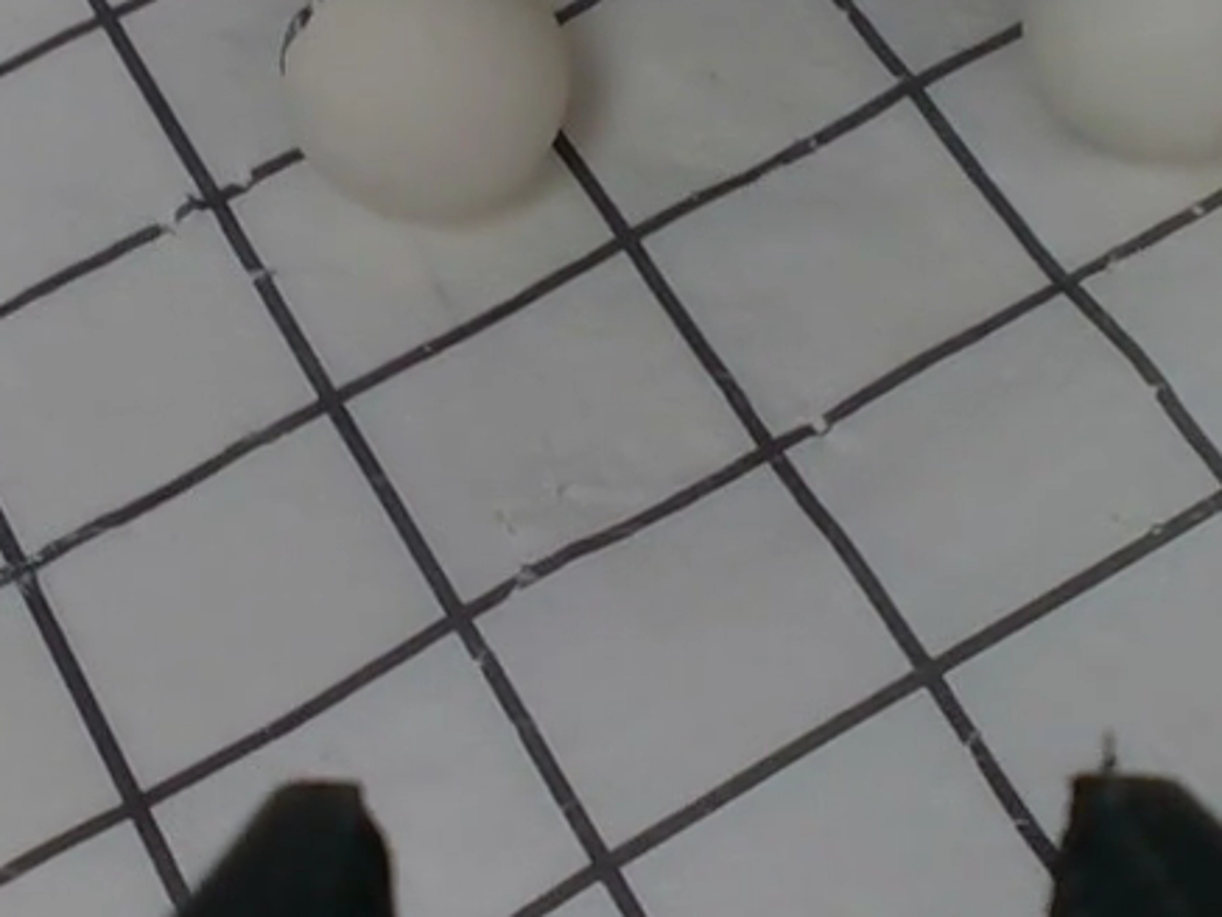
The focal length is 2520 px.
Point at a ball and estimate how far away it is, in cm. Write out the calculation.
Pixel: (418, 57)
Endpoints: (297, 13), (552, 141)
Apparent span = sqrt((552 - 297)^2 + (141 - 13)^2) = 285 px
Actual span: about 3.9 cm
Distance from the camera = focal length * actual span / apparent span = 2520 * 3.9 / 285 = 34.5 cm
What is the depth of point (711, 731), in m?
0.32
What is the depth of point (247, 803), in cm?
32.3
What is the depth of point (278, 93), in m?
0.38
